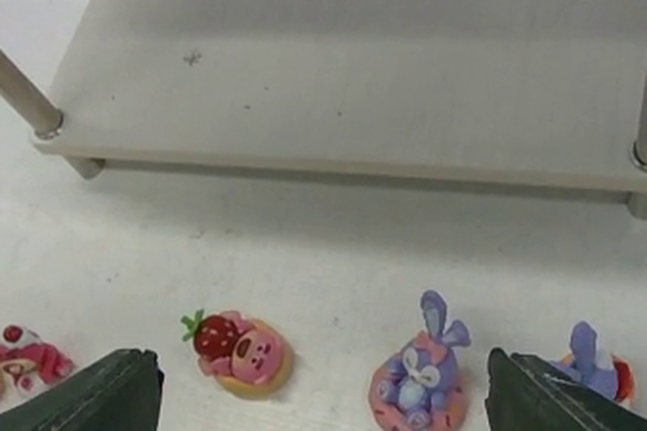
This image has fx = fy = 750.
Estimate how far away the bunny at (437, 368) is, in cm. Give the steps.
True span ≈ 4.0 cm
Edge pixels: (402, 349), (458, 380)
Span in the image = sqrt((458 - 402)^2 + (380 - 349)^2) = 64 px
Distance from the camera = focal length * true span / span in the image = 750 * 4.0 / 64 = 46.9 cm
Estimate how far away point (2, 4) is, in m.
0.813
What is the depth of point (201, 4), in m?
0.631
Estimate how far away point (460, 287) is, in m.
0.524
